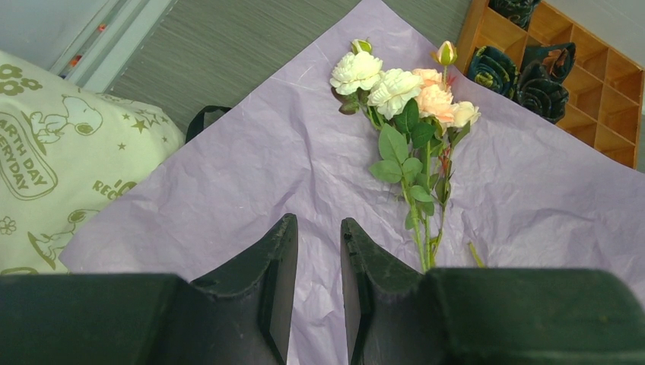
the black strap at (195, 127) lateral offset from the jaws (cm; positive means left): 14
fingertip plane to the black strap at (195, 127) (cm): 20
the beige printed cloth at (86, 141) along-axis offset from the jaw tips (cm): 12
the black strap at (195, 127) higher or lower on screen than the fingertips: higher
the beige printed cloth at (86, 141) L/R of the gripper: left
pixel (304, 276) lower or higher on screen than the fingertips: lower
